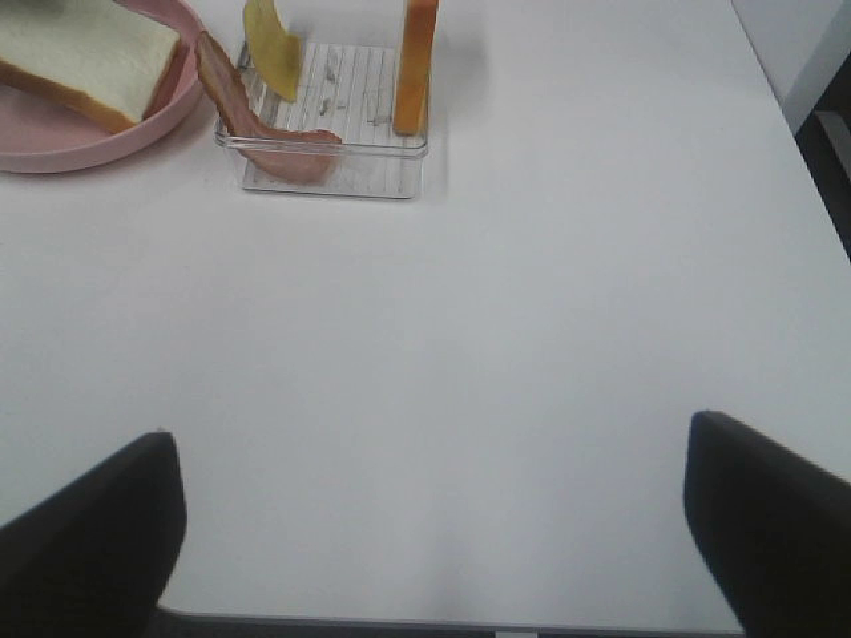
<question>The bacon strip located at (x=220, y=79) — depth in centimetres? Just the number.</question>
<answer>41.1</answer>
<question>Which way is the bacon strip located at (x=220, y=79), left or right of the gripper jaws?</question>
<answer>left</answer>
